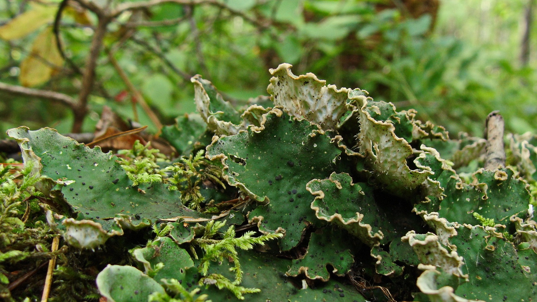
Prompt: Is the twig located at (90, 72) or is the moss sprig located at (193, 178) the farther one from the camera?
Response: the twig

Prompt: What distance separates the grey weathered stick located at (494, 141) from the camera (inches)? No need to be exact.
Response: approx. 6in

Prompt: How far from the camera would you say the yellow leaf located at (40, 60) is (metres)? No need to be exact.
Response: approx. 0.24m

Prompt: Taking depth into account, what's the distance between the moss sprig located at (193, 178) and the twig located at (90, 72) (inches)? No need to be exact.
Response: approx. 5in

